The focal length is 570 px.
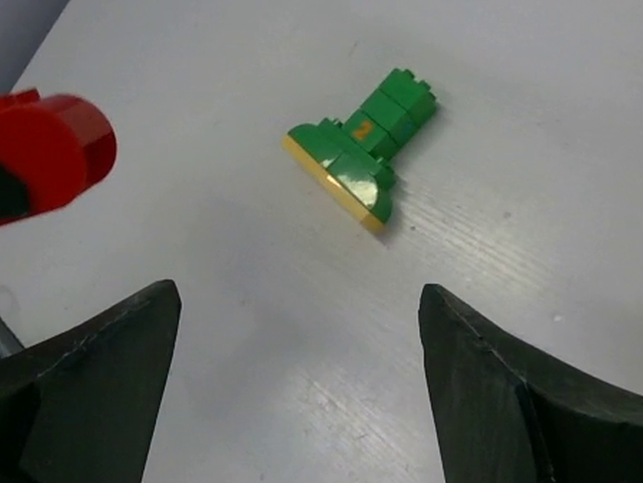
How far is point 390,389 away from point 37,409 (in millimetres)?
315

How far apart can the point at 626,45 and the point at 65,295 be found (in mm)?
492

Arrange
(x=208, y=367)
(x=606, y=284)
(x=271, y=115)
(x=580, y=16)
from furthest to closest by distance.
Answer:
(x=271, y=115), (x=208, y=367), (x=580, y=16), (x=606, y=284)

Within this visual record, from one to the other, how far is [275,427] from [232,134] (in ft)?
0.786

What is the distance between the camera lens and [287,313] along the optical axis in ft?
1.364

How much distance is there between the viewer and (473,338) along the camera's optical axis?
0.338 ft

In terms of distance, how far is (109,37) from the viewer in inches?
22.64

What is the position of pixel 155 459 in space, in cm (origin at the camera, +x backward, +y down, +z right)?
(-43.3, 16.7, -12.8)

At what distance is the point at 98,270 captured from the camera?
0.504 metres

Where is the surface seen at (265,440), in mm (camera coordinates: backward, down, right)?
(-399, 140, -39)

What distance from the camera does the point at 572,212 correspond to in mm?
350

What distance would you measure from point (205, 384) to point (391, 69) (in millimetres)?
279

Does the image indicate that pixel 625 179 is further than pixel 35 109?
Yes

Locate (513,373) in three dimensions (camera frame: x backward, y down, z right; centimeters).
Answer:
(-8.7, 2.0, 3.0)

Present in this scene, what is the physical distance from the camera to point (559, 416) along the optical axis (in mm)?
67

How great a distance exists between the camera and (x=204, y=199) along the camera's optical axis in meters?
0.472

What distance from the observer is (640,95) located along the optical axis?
1.146 ft

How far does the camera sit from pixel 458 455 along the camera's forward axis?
0.108 meters

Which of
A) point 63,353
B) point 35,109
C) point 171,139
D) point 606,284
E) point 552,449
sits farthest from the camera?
point 171,139

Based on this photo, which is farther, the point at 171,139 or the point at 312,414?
the point at 171,139

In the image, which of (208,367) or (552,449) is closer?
(552,449)

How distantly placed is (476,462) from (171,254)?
0.407m

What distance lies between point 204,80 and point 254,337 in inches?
9.41
